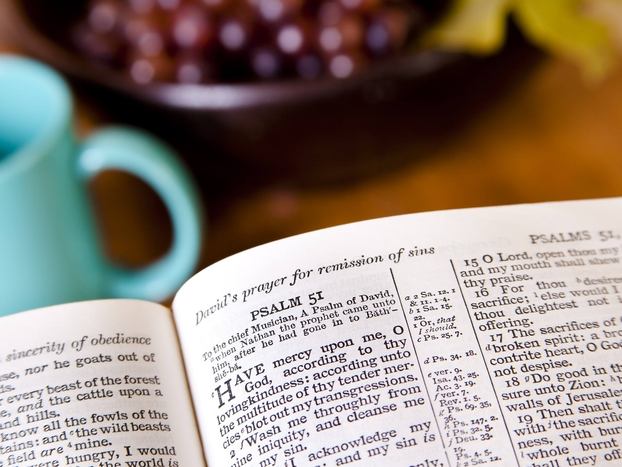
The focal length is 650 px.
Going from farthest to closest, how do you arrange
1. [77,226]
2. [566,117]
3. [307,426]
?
1. [566,117]
2. [77,226]
3. [307,426]

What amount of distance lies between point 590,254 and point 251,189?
24 centimetres

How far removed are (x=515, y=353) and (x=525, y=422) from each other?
0.08 feet

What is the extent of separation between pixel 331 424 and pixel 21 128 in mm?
245

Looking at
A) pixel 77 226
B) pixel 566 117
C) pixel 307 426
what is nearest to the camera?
pixel 307 426

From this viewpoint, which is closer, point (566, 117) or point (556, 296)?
point (556, 296)

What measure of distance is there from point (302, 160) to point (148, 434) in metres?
0.21

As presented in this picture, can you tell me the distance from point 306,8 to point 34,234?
0.20 m

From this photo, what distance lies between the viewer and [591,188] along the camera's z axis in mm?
423

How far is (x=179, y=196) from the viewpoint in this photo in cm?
33

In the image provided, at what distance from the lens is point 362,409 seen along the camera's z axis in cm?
21

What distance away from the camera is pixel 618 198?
0.84 feet

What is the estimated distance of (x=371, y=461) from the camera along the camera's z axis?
21 cm

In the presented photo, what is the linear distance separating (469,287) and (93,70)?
24 centimetres

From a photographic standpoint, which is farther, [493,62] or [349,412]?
[493,62]

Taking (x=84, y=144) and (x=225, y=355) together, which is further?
(x=84, y=144)

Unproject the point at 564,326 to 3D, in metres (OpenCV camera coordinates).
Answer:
(0.09, 0.03, 0.23)

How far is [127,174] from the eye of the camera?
1.45ft

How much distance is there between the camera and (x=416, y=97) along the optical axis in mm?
364

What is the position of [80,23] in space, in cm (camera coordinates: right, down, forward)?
(-17, -15, 46)

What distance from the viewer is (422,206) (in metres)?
0.42

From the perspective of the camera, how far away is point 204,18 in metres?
0.37

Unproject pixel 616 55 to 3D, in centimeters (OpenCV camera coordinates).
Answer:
(22, -13, 49)
